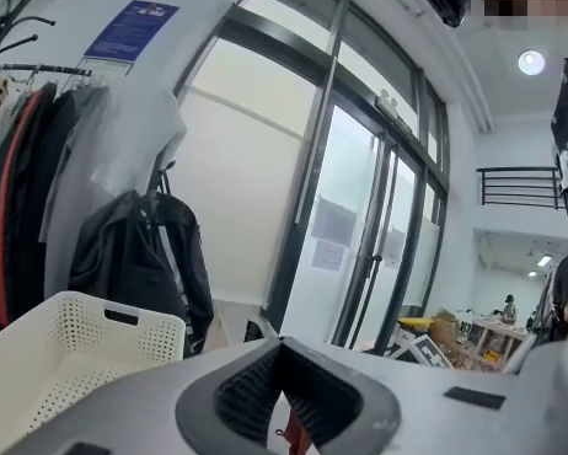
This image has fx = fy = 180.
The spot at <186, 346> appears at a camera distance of 0.45 m.
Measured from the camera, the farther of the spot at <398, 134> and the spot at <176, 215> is the spot at <398, 134>.
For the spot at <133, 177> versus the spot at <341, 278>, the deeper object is the spot at <341, 278>.
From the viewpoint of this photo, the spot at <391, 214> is 1.71 m away.
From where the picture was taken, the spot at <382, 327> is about 1.88 m away.
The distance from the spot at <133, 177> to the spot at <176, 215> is 0.19 m.
